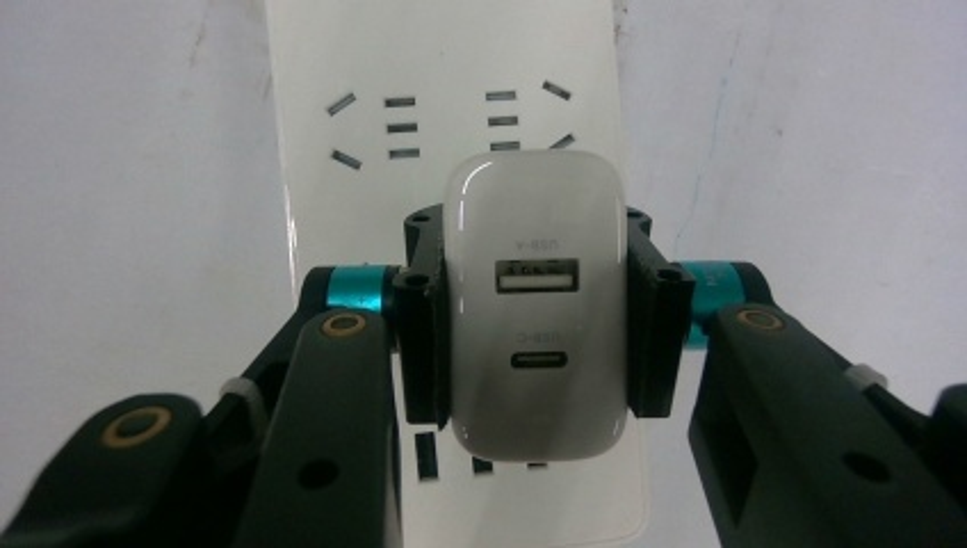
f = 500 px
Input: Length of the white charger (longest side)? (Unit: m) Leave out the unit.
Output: 0.058
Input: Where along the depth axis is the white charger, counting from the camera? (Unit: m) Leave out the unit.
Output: 0.089
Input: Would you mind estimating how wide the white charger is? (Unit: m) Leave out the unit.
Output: 0.031
